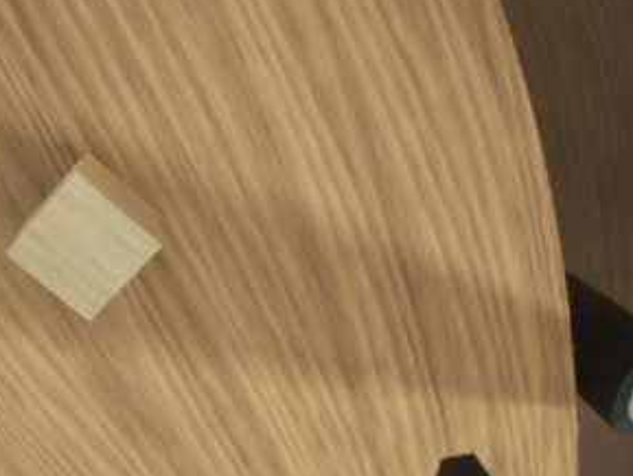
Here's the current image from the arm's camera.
### Check if the spot at (180, 301) is closer to camera than the cube at (88, 238). Answer in JSON.
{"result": false}

### Determine whether the spot at (99, 128) or the spot at (507, 332) is closer to the camera. Answer in JSON.
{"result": "spot at (99, 128)"}

### Say which is nearer to the lens: the spot at (509, 211) or the spot at (132, 191). Answer in JSON.
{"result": "spot at (132, 191)"}

